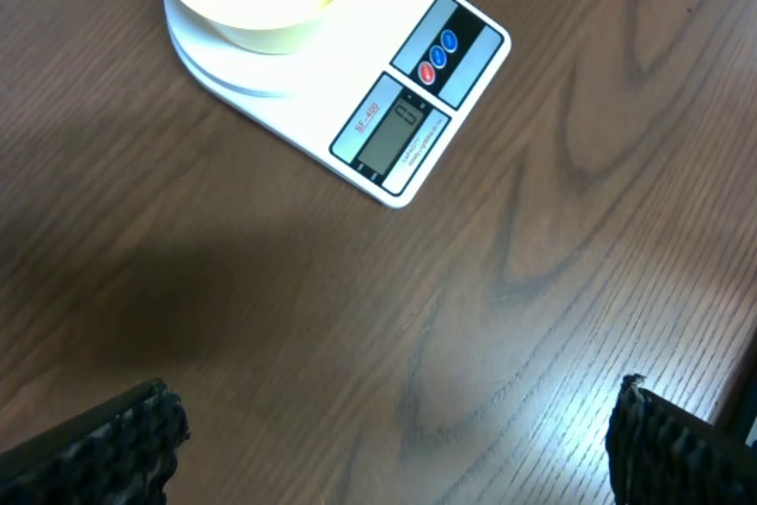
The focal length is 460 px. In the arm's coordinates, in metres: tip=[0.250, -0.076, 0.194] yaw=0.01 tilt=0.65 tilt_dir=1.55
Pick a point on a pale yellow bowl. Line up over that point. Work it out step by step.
Pale yellow bowl: pixel (278, 33)
Spot straight below the gripper: (390, 366)
Error right in the picture: about -0.064 m
Error up in the picture: about 0.180 m
Picture right, in the arm's axes = (cos(yaw), sin(yaw)) = (cos(0.01), sin(0.01)) = (1.000, 0.010)
Picture up, in the arm's axes = (-sin(yaw), cos(yaw)) = (-0.010, 1.000)
Move = error right * picture right + error up * picture up = -0.064 * (1.000, 0.010) + 0.180 * (-0.010, 1.000) = (-0.066, 0.179) m
Target = tip + move = (0.250, -0.076) + (-0.066, 0.179) = (0.184, 0.103) m
Length of the move = sqrt((-0.066)^2 + 0.179^2) = 0.191 m
Already lined up (within 0.02 m)? 0.191 >= 0.02, so no
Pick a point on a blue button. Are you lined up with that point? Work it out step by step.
Blue button: pixel (447, 37)
Spot straight below the gripper: (390, 366)
Error right in the picture: about 0.036 m
Error up in the picture: about 0.220 m
Picture right, in the arm's axes = (cos(yaw), sin(yaw)) = (cos(0.01), sin(0.01)) = (1.000, 0.010)
Picture up, in the arm's axes = (-sin(yaw), cos(yaw)) = (-0.010, 1.000)
Move = error right * picture right + error up * picture up = 0.036 * (1.000, 0.010) + 0.220 * (-0.010, 1.000) = (0.034, 0.220) m
Target = tip + move = (0.250, -0.076) + (0.034, 0.220) = (0.284, 0.144) m
Length of the move = sqrt(0.034^2 + 0.220^2) = 0.223 m
Lined up (within 0.02 m)? 0.223 >= 0.02, so no
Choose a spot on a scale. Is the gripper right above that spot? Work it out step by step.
Scale: pixel (365, 98)
Spot straight below the gripper: (390, 366)
Error right in the picture: about -0.018 m
Error up in the picture: about 0.172 m
Picture right, in the arm's axes = (cos(yaw), sin(yaw)) = (cos(0.01), sin(0.01)) = (1.000, 0.010)
Picture up, in the arm's axes = (-sin(yaw), cos(yaw)) = (-0.010, 1.000)
Move = error right * picture right + error up * picture up = -0.018 * (1.000, 0.010) + 0.172 * (-0.010, 1.000) = (-0.020, 0.172) m
Target = tip + move = (0.250, -0.076) + (-0.020, 0.172) = (0.230, 0.096) m
Length of the move = sqrt((-0.020)^2 + 0.172^2) = 0.173 m
Lined up (within 0.02 m)? 0.173 >= 0.02, so no
